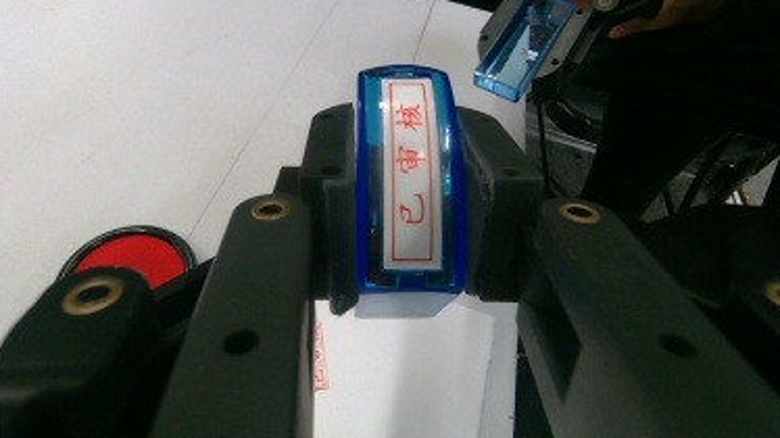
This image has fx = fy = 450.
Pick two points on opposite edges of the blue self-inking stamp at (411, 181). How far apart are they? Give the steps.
Real size ≈ 6.0 cm
Edge pixels: (411, 65), (411, 315)
Size in the image = 315 − 65 = 250 px
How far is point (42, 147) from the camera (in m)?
0.290
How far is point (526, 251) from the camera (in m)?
0.084
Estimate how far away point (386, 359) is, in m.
0.237
